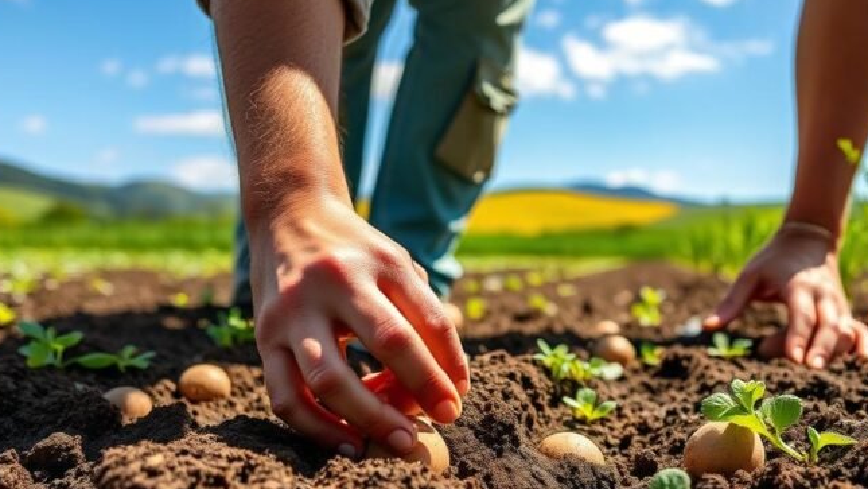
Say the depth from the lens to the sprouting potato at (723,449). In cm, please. 86.8
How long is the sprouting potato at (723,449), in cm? 6.1
